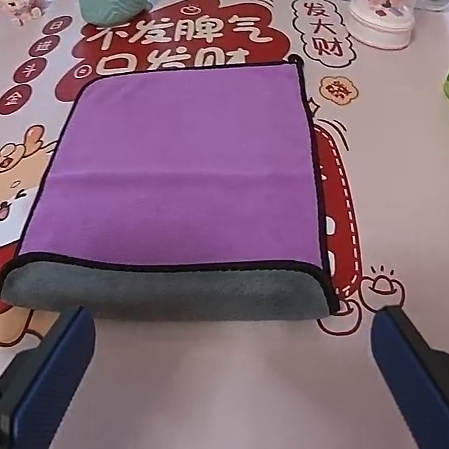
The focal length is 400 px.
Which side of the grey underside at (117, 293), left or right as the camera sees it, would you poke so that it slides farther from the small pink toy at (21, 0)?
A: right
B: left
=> B: left
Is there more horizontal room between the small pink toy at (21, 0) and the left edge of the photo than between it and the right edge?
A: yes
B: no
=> B: no
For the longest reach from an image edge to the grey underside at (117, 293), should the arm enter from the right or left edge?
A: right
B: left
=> A: right
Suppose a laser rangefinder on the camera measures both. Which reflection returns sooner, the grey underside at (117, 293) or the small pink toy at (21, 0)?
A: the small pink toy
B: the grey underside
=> B: the grey underside
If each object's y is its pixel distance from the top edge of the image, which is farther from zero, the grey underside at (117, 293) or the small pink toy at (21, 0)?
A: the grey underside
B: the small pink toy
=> A: the grey underside
